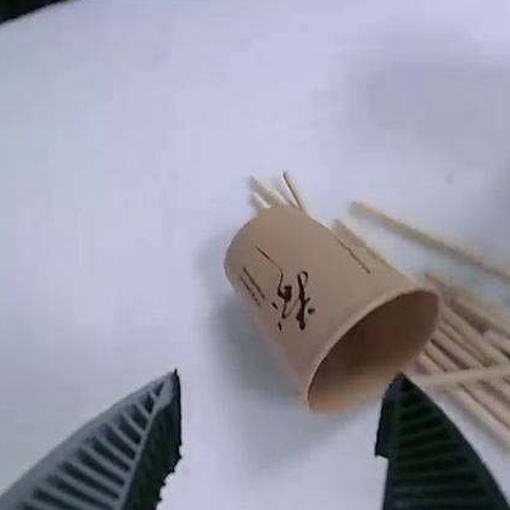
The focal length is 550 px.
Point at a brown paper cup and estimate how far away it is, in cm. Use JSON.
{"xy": [345, 319], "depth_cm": 20.0}
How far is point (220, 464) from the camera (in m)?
0.285
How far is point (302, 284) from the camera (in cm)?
22.0
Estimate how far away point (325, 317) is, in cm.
20.6
